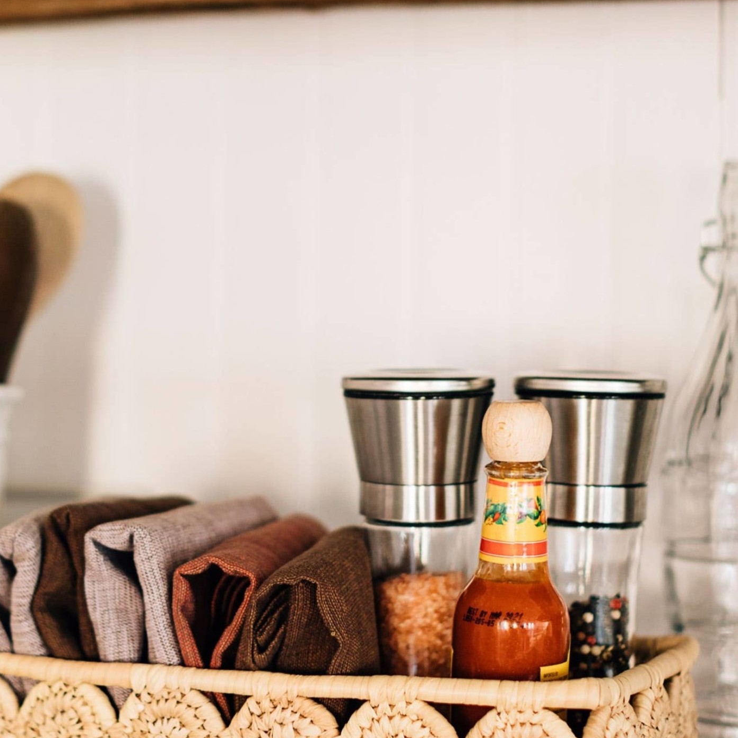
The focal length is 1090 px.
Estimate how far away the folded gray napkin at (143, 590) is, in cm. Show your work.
Endpoints: (95, 527), (259, 526)
Actual size ≈ 10.0 cm
Apparent size = √((259 − 95)² + (527 − 526)²) = 164 px
Distance from the camera = focal length × actual size / apparent size = 1090 × 10.0 / 164 = 66.5 cm
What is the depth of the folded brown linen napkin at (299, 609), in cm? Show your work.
Endpoints: (346, 526), (346, 674)
Actual size ≈ 8.6 cm
Apparent size = 674 − 526 = 148 px
Distance from the camera = focal length × actual size / apparent size = 1090 × 8.6 / 148 = 63.3 cm
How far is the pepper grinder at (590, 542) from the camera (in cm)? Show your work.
Endpoints: (590, 372), (590, 677)
Actual size ≈ 19.1 cm
Apparent size = 677 − 372 = 305 px
Distance from the camera = focal length × actual size / apparent size = 1090 × 19.1 / 305 = 68.3 cm
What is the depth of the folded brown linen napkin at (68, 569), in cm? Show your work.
Endpoints: (145, 497), (53, 656)
Actual size ≈ 11.5 cm
Apparent size = √((145 − 53)² + (656 − 497)²) = 184 px
Distance from the camera = focal length × actual size / apparent size = 1090 × 11.5 / 184 = 68.1 cm
